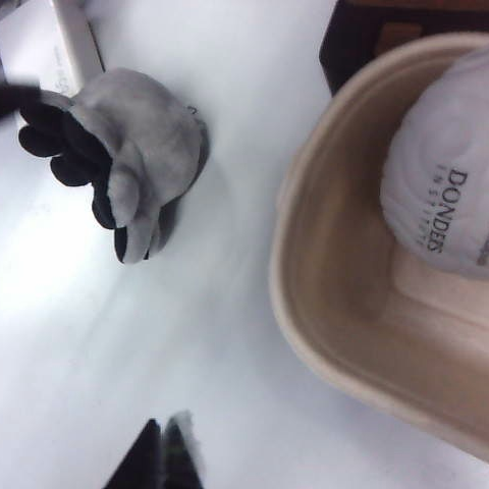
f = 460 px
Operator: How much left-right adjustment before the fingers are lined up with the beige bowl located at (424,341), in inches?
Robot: Measured sideways from the fingers, the position of the beige bowl located at (424,341) is 4 in to the right.
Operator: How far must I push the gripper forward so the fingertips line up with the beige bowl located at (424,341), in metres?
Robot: Along the tool axis, the beige bowl located at (424,341) sits beyond the tool tip by 0.07 m.
